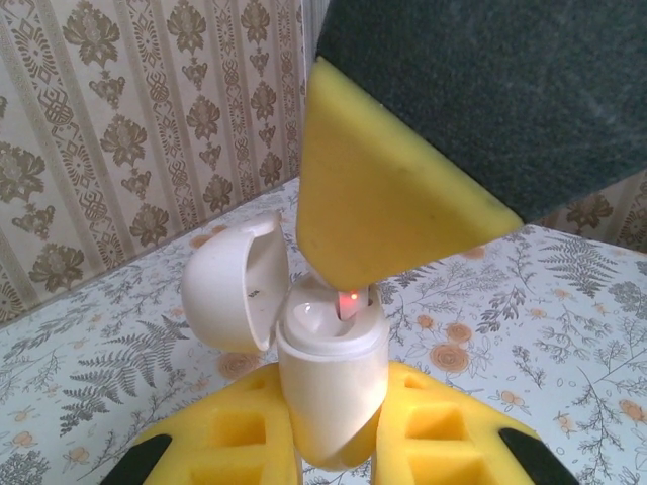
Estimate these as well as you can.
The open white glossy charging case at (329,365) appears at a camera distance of 0.061 metres.
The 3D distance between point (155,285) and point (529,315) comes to 0.475 metres.
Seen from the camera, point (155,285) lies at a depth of 0.528 metres.
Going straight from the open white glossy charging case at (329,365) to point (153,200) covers 0.630 metres.
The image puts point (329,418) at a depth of 0.065 metres.
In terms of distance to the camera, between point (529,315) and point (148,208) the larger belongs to point (148,208).
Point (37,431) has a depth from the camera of 0.350 metres.
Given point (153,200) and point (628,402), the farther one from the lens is point (153,200).
